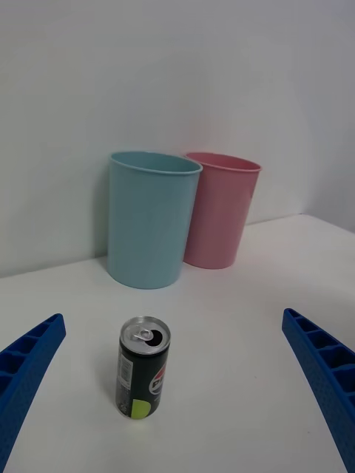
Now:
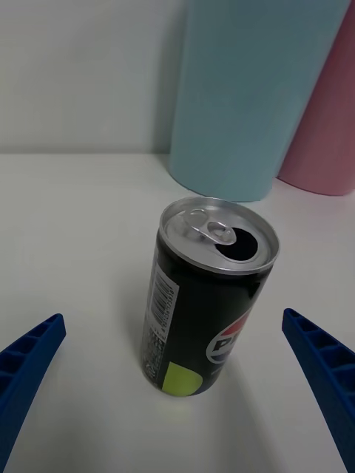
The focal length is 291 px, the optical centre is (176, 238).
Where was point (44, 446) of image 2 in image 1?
[77, 460]
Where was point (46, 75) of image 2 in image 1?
[13, 224]
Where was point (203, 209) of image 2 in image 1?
[137, 324]
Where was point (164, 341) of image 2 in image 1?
[129, 389]
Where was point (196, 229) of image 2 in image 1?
[135, 336]
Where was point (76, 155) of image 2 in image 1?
[37, 271]
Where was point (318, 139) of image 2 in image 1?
[203, 236]
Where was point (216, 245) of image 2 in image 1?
[145, 341]
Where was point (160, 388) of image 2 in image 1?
[130, 416]
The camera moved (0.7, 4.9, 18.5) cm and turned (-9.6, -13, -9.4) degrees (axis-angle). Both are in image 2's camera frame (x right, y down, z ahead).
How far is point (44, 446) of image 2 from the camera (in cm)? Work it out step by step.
Match in image 1: (77, 460)
Lens distortion: too large to triangulate
Depth ~ 13.9 cm
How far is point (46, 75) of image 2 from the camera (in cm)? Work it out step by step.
Match in image 1: (13, 224)
Lens distortion: small
Without the rotation = (13, 224) rotated by (9.6, 13, 9.4) degrees = (96, 158)
Disparity in y = 158 - 75 = 83 px
Pixels from centre = 158 - 238 = -80 px
Depth = (focal length * move down - pixels from centre * move ahead) / disparity = (291 * 4.9 - (-80) * 18.5) / 83 = (1425.9 - (-1480)) / 83 = 2905.9 / 83 = 35.0 cm
